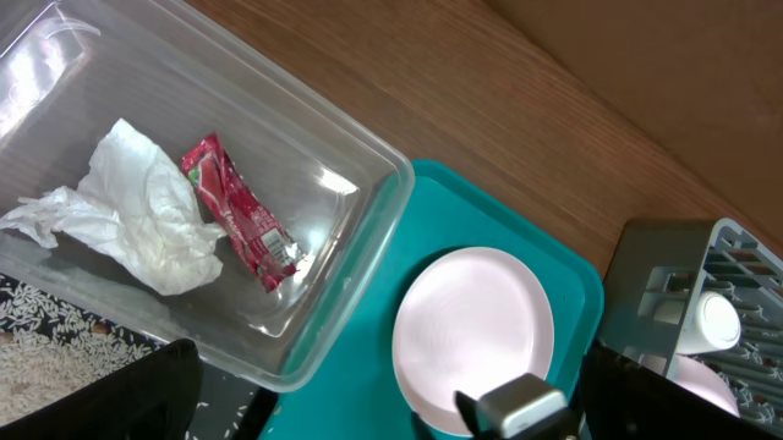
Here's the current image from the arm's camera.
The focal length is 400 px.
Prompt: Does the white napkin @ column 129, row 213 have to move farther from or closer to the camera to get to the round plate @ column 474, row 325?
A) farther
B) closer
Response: A

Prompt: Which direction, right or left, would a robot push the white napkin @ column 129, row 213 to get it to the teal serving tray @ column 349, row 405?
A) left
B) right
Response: B

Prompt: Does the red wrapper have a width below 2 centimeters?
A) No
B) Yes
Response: A

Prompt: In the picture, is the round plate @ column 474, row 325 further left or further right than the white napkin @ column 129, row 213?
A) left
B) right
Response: B

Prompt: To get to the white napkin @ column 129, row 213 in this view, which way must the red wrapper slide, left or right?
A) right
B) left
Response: B

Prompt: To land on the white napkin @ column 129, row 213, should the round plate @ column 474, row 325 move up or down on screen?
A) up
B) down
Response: A

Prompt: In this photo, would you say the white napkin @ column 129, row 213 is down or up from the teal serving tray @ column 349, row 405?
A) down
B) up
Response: B

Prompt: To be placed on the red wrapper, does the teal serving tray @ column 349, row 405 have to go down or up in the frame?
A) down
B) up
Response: B

